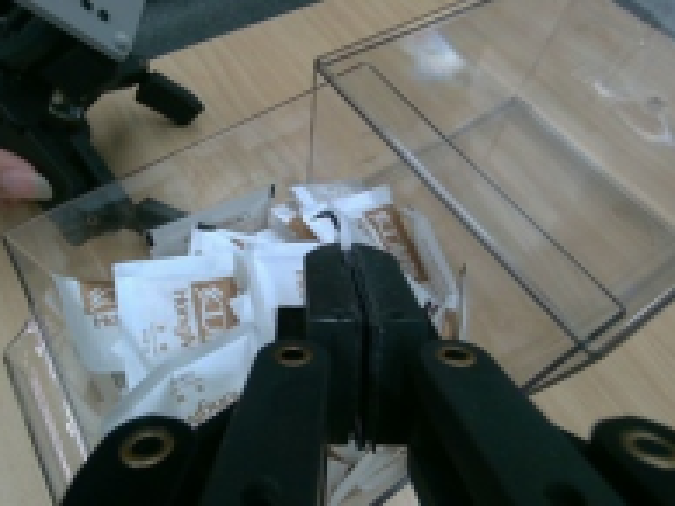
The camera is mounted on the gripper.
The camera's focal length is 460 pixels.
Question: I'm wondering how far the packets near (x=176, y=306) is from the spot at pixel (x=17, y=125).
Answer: 112 mm

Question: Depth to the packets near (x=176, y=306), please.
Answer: 183 mm

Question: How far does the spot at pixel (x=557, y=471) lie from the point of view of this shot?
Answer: 51 mm

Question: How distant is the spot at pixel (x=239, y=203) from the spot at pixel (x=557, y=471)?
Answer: 195 mm

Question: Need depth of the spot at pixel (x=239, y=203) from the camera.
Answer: 225 mm

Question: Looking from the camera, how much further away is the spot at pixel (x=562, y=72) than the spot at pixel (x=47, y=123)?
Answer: 107 mm

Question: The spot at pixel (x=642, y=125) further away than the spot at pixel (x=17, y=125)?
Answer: yes

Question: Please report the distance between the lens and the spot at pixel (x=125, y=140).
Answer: 308 mm

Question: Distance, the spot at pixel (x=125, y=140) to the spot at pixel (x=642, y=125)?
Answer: 335 mm

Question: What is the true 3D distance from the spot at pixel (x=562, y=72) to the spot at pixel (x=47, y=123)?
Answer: 313 mm

